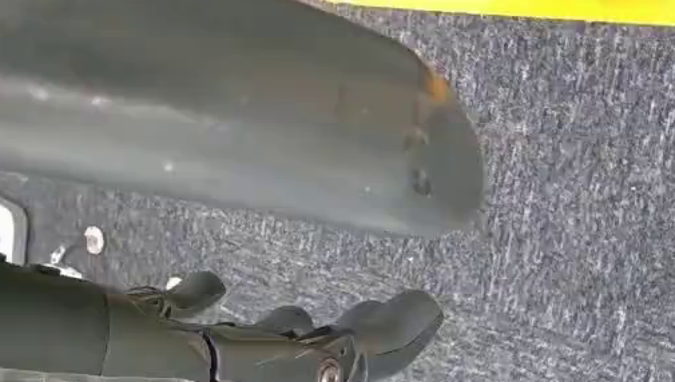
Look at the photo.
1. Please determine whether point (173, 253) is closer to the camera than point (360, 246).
No
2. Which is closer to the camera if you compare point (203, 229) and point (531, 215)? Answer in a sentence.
Point (531, 215) sits closer.
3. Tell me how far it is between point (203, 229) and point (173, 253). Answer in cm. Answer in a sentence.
I get 7.4cm.
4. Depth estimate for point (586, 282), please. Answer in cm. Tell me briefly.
Close to 54.4cm.
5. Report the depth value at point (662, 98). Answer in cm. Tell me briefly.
Depth: 49.2cm.
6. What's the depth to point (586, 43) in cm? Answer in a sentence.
That's 51.1cm.
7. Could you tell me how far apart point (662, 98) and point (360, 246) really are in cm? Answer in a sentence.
That's roughly 32.1cm.
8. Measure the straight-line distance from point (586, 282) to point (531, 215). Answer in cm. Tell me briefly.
Estimated: 7.5cm.
